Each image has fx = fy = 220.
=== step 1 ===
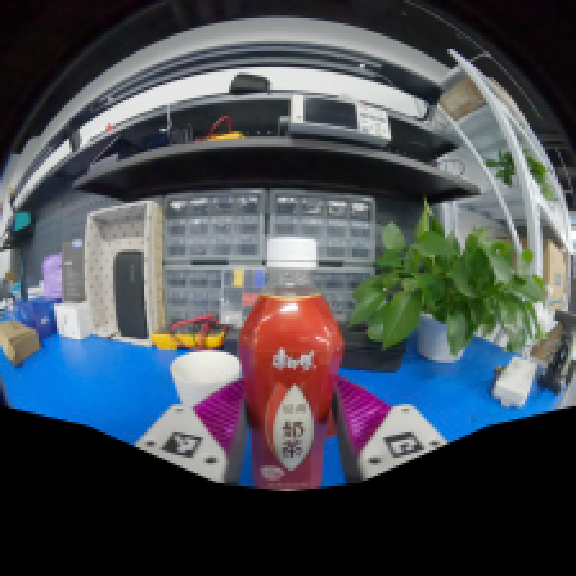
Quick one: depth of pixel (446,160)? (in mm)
599 millimetres.
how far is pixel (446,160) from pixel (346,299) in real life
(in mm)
702 millimetres.
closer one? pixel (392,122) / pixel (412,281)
Pixel (412,281).
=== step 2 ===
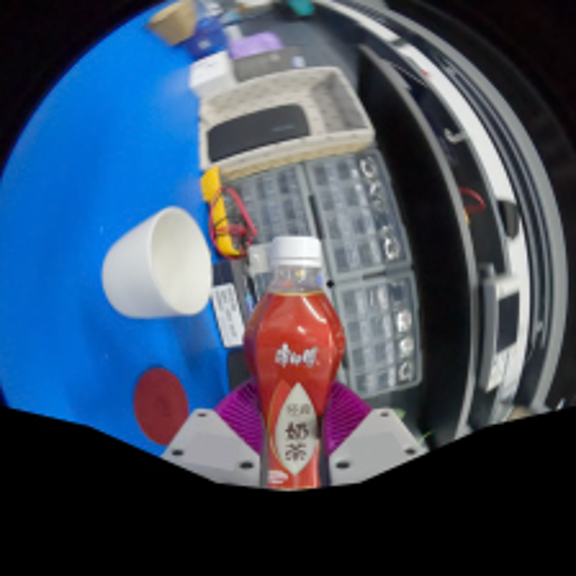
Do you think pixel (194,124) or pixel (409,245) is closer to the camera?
Pixel (194,124).
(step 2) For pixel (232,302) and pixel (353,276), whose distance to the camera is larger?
Pixel (353,276).
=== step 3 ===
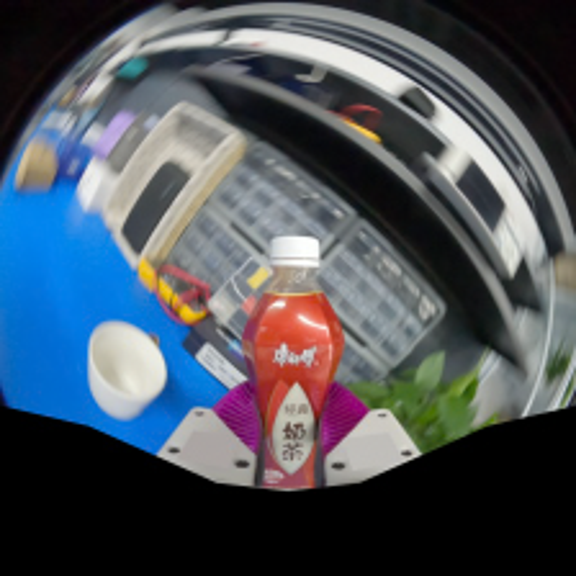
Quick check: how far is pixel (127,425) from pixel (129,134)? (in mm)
706 millimetres.
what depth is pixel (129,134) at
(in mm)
398 millimetres.
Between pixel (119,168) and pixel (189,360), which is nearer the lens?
Pixel (189,360).
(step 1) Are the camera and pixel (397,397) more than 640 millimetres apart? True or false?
False.
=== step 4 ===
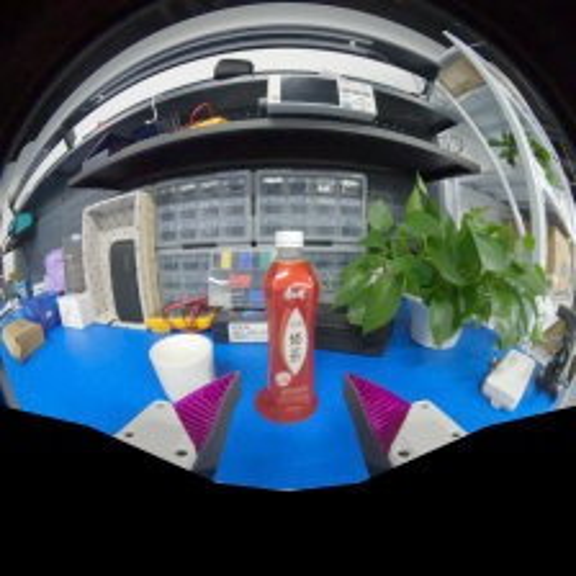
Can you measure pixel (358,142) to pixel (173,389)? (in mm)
568 millimetres.
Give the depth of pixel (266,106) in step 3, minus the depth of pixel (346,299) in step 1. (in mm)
-227 millimetres.
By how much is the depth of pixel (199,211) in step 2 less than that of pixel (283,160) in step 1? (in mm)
96 millimetres.
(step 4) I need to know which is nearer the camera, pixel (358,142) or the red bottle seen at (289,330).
The red bottle seen at (289,330).
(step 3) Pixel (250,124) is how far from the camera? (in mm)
542 millimetres.
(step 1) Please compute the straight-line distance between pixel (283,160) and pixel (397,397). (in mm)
530 millimetres.
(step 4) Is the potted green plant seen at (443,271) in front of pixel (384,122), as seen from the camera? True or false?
True.
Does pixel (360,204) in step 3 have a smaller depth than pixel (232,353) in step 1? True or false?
False.
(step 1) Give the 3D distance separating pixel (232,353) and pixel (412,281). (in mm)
360 millimetres.
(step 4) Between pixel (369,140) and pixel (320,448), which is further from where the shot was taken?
Pixel (369,140).
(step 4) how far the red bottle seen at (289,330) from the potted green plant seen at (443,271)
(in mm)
202 millimetres.
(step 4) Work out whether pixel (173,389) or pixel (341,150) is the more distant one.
Pixel (341,150).
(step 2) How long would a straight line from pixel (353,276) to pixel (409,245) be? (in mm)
245 millimetres.
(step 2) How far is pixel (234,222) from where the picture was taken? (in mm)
413 millimetres.
